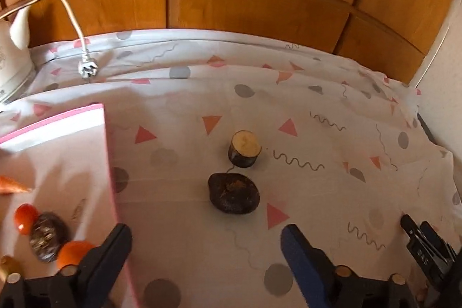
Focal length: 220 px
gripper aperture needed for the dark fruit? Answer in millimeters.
45 millimetres
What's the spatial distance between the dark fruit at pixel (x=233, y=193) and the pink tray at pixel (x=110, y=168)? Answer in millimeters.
111 millimetres
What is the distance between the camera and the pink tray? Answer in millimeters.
179 millimetres
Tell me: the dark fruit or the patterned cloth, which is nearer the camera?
the dark fruit
